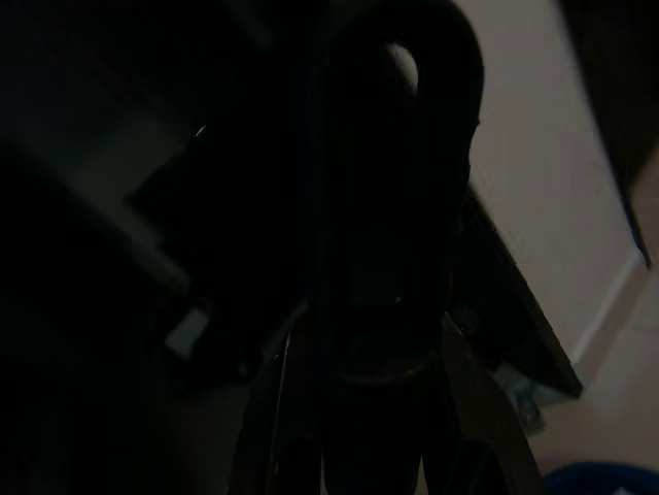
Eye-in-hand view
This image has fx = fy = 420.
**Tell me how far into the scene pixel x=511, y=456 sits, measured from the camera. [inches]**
about 2.4 in

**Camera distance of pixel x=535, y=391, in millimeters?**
about 926 mm

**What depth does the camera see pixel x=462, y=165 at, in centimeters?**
about 6.1 cm

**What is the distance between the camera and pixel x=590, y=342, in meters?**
about 0.893 m

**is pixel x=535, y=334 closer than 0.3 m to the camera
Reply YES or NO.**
NO

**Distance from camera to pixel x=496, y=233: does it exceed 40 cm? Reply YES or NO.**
YES

